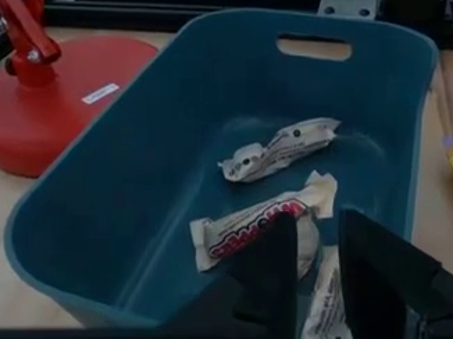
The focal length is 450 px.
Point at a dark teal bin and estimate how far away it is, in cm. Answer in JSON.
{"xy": [142, 164], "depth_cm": 23.1}
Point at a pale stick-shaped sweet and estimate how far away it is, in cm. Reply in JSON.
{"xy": [324, 303], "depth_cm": 19.3}
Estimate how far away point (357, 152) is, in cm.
28.8
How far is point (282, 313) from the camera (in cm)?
6.5
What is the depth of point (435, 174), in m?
0.278
